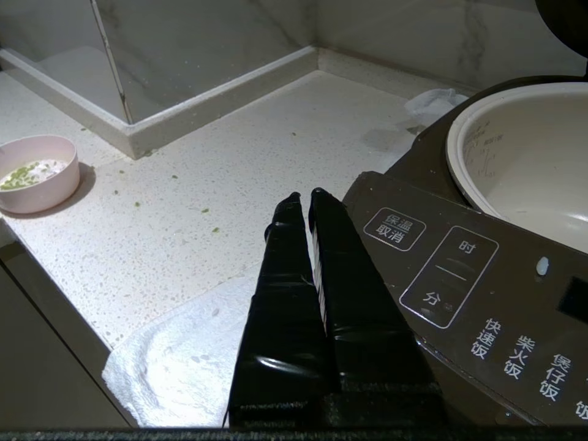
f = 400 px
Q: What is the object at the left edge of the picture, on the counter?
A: It is a pink bowl with white and green contents.
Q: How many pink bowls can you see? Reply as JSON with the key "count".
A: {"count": 1}
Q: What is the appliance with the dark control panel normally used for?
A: Cooking rice
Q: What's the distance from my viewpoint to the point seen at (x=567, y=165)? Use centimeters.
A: around 36.4 cm
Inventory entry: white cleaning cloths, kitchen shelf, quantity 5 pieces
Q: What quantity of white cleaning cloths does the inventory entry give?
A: The inventory entry gives a quantity of 5 pieces.
